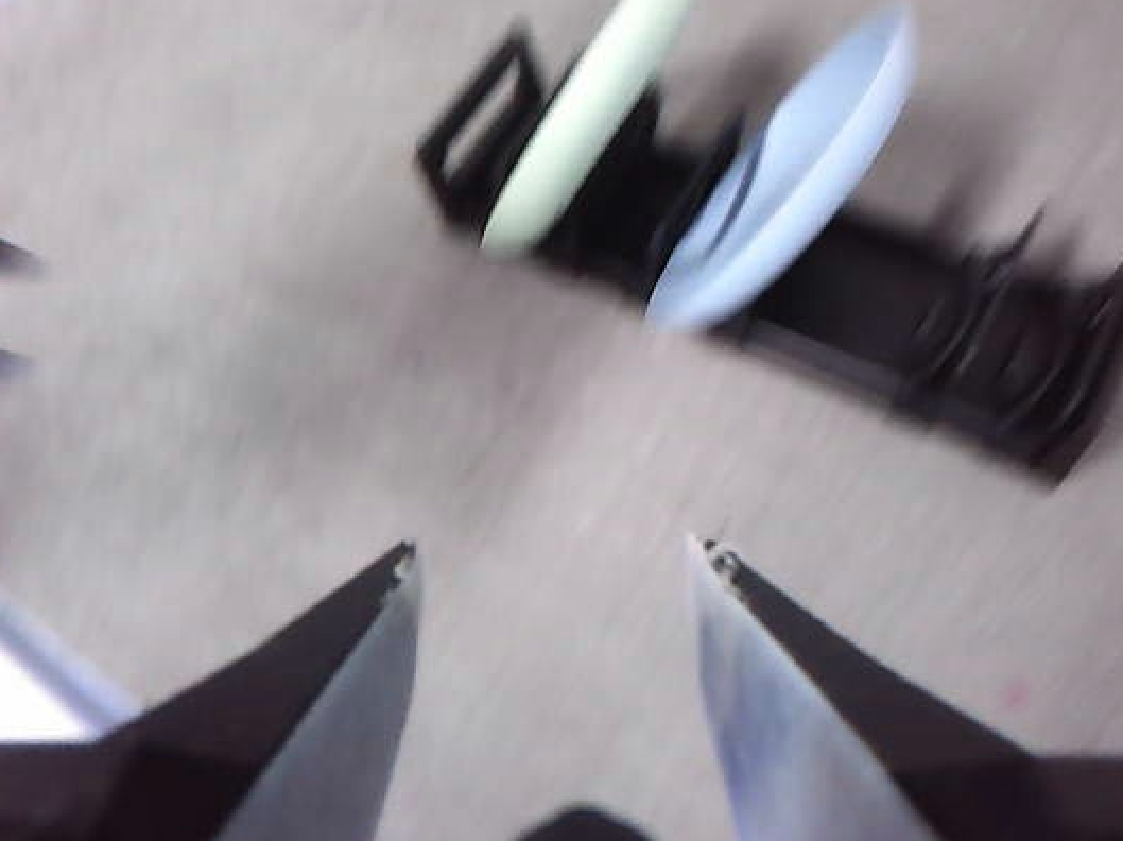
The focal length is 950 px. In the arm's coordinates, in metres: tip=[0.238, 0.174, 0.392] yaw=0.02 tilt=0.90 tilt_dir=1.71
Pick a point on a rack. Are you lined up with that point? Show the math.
Rack: at (935, 353)
Where the gripper would land if lowered straight down: (668, 824)
Offset right in the picture ≈ 0.157 m
Offset up in the picture ≈ 0.235 m
Picture right, in the arm's axes = (cos(yaw), sin(yaw)) = (cos(0.02), sin(0.02)) = (1.000, 0.020)
Picture up, in the arm's axes = (-sin(yaw), cos(yaw)) = (-0.020, 1.000)
Move = offset right × picture right + offset up × picture up = 0.157 × (1.000, 0.020) + 0.235 × (-0.020, 1.000) = (0.152, 0.238) m
Target = tip + move = (0.238, 0.174) + (0.152, 0.238) = (0.390, 0.412) m
Distance to move = √(0.152² + 0.238²) = 0.282 m
Lined up (within 0.02 m)? 0.282 ≥ 0.02, so no
